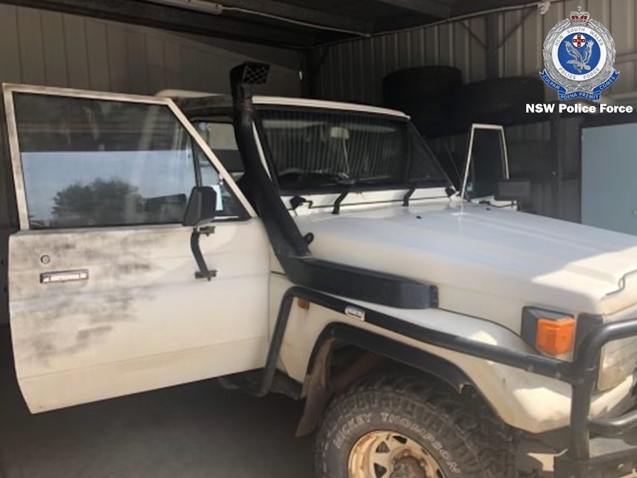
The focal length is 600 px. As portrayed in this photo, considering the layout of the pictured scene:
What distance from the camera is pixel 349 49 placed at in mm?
9812

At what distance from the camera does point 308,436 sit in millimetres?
3770

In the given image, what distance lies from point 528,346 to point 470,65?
7.13 metres

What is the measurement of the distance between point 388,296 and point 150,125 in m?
1.49

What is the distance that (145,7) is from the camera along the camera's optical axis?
25.0 ft

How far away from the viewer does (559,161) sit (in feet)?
24.6

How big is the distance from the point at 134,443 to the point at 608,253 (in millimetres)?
2935

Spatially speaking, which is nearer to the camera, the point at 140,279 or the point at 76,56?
the point at 140,279

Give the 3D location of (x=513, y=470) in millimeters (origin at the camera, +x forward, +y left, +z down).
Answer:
(2344, -761, 904)

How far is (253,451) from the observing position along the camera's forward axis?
11.8 feet

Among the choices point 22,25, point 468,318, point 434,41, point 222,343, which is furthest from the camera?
point 434,41

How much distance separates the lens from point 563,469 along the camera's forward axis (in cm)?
210

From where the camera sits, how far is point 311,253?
9.72ft

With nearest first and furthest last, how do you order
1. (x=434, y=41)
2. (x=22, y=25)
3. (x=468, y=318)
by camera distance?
(x=468, y=318) → (x=22, y=25) → (x=434, y=41)

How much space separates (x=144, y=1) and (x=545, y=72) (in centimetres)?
522

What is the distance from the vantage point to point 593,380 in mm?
2086

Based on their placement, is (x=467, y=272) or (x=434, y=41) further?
(x=434, y=41)

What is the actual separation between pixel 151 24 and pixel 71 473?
6424 mm

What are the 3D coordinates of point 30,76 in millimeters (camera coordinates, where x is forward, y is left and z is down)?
(7242, 3475, -1962)

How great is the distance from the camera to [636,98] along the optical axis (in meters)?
7.28

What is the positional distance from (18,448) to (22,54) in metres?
5.16

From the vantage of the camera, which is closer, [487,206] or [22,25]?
[487,206]

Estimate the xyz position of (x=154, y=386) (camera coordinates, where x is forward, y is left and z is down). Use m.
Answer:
(2.92, 0.80, 0.72)
